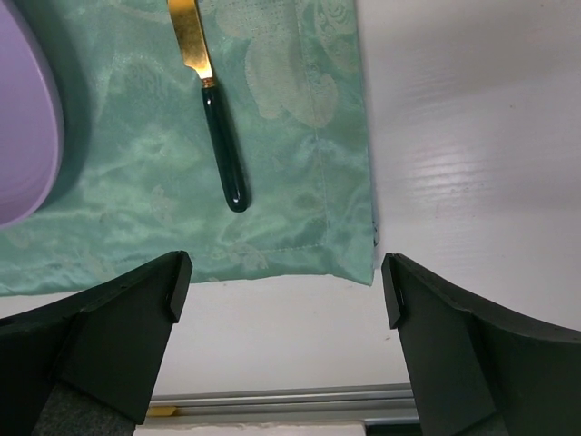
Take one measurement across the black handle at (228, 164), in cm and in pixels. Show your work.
Actual span ≈ 7.9 cm
Opposite edges: (210, 87), (240, 211)
Span in pixels = √((240 − 210)² + (211 − 87)²) = 128 px
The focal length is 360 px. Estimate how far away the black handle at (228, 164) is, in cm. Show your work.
Distance = focal length × actual span ÷ span in pixels = 360 × 7.9 ÷ 128 = 22.2 cm
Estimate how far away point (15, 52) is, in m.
0.209
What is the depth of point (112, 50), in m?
0.202
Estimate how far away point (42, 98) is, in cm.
22.1
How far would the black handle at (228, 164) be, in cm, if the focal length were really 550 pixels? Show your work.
Distance = focal length × actual span ÷ span in pixels = 550 × 7.9 ÷ 128 = 33.9 cm
